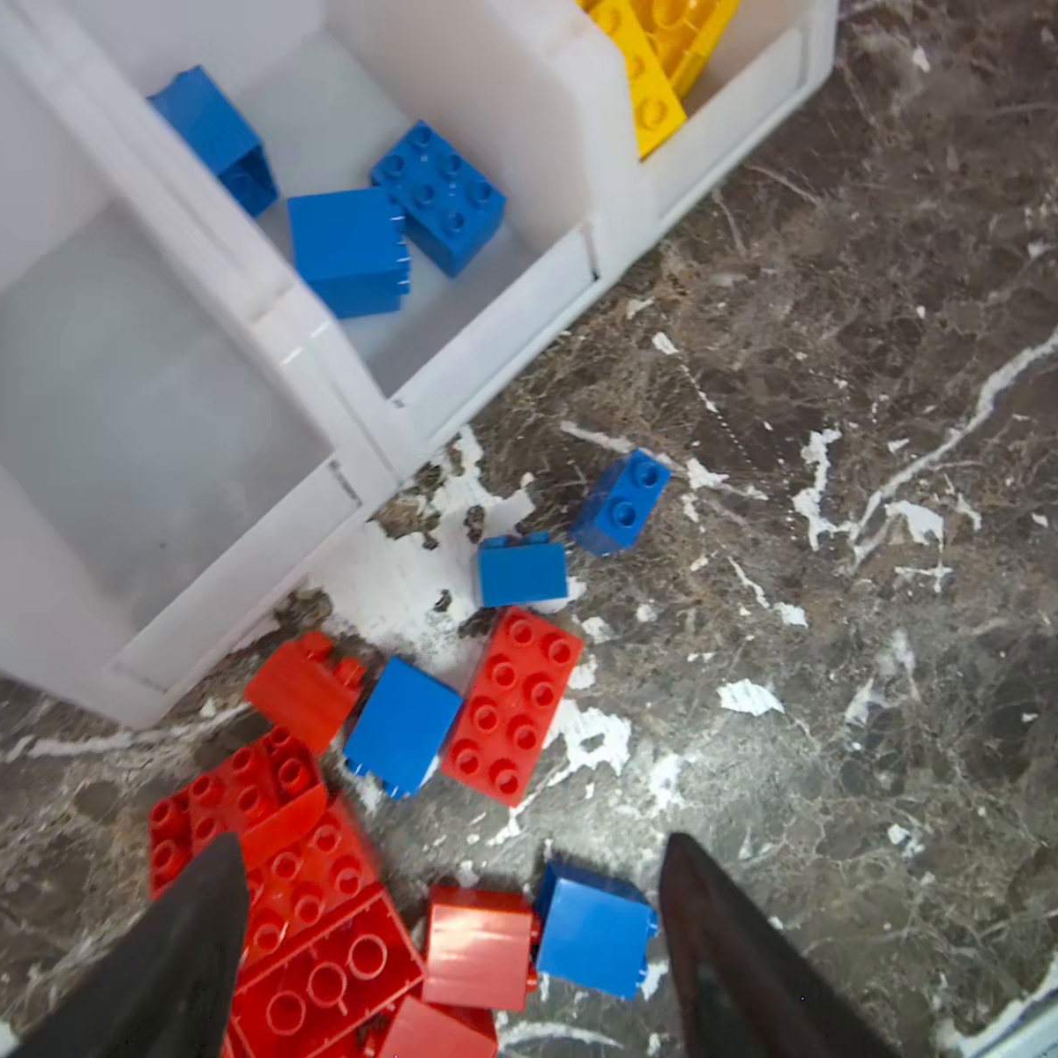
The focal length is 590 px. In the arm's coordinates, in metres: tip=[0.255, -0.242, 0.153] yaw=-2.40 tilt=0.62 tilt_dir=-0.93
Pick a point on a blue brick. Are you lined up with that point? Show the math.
Blue brick: at (413, 707)
Going straight down, the gripper lands at: (427, 724)
Gap right in the picture ≈ -0.005 m
Gap up in the picture ≈ 0.006 m
Picture right, in the arm's axes = (cos(yaw), sin(yaw)) = (cos(-2.40), sin(-2.40)) = (-0.737, -0.675)
Picture up, in the arm's axes = (-sin(yaw), cos(yaw)) = (0.675, -0.737)
Move = gap right × picture right + gap up × picture up = -0.005 × (-0.737, -0.675) + 0.006 × (0.675, -0.737) = (0.008, -0.001) m
Goal = tip + move = (0.255, -0.242) + (0.008, -0.001) = (0.263, -0.243) m
Distance to move = √(0.008² + (-0.001)²) = 0.008 m
Lined up (within 0.02 m)? 0.008 < 0.02, so yes
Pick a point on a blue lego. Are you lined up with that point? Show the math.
Blue lego: at (455, 207)
Going straight down, the gripper lands at: (427, 724)
Gap right in the picture ≈ 0.010 m
Gap up in the picture ≈ 0.189 m
Picture right, in the arm's axes = (cos(yaw), sin(yaw)) = (cos(-2.40), sin(-2.40)) = (-0.737, -0.675)
Picture up, in the arm's axes = (-sin(yaw), cos(yaw)) = (0.675, -0.737)
Move = gap right × picture right + gap up × picture up = 0.010 × (-0.737, -0.675) + 0.189 × (0.675, -0.737) = (0.120, -0.146) m
Goal = tip + move = (0.255, -0.242) + (0.120, -0.146) = (0.375, -0.388) m
Distance to move = √(0.120² + (-0.146)²) = 0.189 m
Lined up (within 0.02 m)? 0.189 ≥ 0.02, so no
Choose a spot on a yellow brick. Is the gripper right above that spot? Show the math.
Yellow brick: at (660, 115)
Going straight down, the gripper lands at: (427, 724)
Gap right in the picture ≈ 0.083 m
Gap up in the picture ≈ 0.206 m
Picture right, in the arm's axes = (cos(yaw), sin(yaw)) = (cos(-2.40), sin(-2.40)) = (-0.737, -0.675)
Picture up, in the arm's axes = (-sin(yaw), cos(yaw)) = (0.675, -0.737)
Move = gap right × picture right + gap up × picture up = 0.083 × (-0.737, -0.675) + 0.206 × (0.675, -0.737) = (0.078, -0.208) m
Goal = tip + move = (0.255, -0.242) + (0.078, -0.208) = (0.333, -0.450) m
Distance to move = √(0.078² + (-0.208)²) = 0.222 m
Lined up (within 0.02 m)? 0.222 ≥ 0.02, so no
